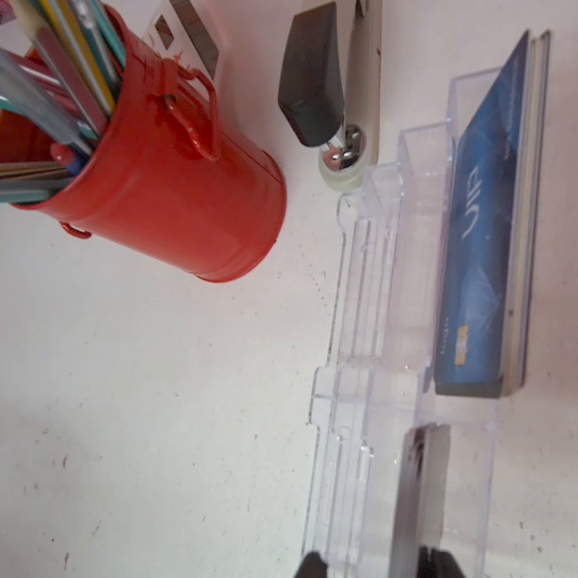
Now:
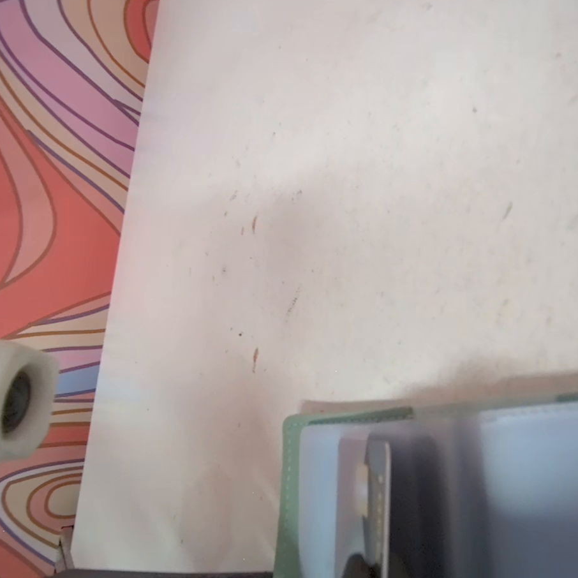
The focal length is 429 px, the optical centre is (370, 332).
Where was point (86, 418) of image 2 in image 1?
out of view
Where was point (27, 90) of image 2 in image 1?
out of view
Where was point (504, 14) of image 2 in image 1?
[204, 426]
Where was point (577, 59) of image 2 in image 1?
[226, 465]
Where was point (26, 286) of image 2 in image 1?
out of view
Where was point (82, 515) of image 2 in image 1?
out of view
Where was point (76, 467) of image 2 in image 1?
out of view
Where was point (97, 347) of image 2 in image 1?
out of view
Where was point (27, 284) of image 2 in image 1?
out of view
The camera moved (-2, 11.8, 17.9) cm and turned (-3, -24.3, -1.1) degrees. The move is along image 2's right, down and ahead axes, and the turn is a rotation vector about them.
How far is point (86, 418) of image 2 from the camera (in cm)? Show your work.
In image 1: out of view, so can't triangulate
Estimated depth: about 48.2 cm
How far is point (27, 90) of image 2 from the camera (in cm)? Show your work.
In image 1: out of view, so can't triangulate
Estimated depth: about 42.8 cm
